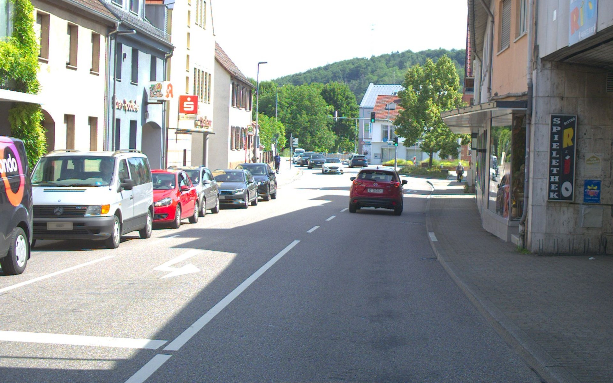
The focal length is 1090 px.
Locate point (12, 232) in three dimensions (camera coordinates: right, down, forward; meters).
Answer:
(-3.78, 0.57, 14.18)

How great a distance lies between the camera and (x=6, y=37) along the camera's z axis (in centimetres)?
2592

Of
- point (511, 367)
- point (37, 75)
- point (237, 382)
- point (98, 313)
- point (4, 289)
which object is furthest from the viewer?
point (37, 75)

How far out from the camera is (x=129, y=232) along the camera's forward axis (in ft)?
67.9

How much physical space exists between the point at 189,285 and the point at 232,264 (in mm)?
3666

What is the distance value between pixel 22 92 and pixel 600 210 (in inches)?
499

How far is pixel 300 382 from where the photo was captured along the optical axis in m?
8.14

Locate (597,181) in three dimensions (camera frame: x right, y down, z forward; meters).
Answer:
(5.41, -0.12, 20.19)

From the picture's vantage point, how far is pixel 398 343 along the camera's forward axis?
1016 cm

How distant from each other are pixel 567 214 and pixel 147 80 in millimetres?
21411

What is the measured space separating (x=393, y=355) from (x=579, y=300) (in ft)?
14.7

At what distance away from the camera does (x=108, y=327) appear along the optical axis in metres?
10.3

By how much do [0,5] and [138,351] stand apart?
19439 mm

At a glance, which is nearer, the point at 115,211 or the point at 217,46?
the point at 115,211

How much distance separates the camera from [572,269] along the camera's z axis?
17384 mm

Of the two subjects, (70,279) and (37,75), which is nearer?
(70,279)

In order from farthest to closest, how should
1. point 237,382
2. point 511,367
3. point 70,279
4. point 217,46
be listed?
point 217,46, point 70,279, point 511,367, point 237,382

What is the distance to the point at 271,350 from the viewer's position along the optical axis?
960cm

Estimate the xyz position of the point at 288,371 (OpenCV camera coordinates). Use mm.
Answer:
(-124, 1422, 8506)

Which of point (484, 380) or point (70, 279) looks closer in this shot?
point (484, 380)

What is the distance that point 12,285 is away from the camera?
13931mm

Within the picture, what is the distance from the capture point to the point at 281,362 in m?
8.95

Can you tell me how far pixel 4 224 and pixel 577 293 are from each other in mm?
7328
